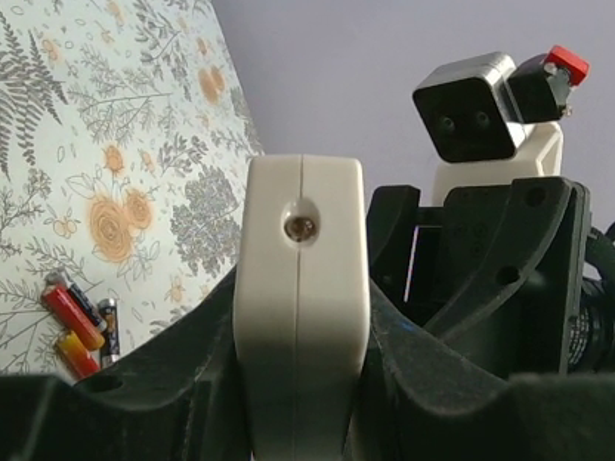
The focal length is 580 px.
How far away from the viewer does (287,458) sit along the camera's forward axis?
11.4 centimetres

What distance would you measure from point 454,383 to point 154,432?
42 millimetres

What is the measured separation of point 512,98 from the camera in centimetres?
23.5

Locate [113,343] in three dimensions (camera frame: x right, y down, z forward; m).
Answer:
(-0.111, 0.064, 0.332)

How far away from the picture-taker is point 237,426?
0.099m

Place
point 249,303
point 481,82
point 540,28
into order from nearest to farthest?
point 249,303 < point 481,82 < point 540,28

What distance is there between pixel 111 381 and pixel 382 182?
69.0 cm

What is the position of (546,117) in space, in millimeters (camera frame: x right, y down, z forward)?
(99, -47, 237)

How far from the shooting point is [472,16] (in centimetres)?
68.9

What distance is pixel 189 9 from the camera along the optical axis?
625mm

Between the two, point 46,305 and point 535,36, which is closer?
point 46,305

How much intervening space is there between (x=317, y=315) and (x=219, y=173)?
500 mm

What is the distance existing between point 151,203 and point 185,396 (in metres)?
0.379

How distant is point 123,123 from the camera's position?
1.396 ft

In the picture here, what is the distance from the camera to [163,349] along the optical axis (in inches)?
3.55

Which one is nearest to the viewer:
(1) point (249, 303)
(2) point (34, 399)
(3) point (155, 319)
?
(2) point (34, 399)

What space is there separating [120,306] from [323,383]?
0.961 feet

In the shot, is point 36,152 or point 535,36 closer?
point 36,152

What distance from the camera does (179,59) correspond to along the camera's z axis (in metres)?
0.558

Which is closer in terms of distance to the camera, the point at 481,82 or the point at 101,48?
the point at 481,82

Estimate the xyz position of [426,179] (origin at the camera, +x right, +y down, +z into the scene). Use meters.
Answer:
(0.151, -0.065, 0.736)

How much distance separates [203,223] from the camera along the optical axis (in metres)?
0.505

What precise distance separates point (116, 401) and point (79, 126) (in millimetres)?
340
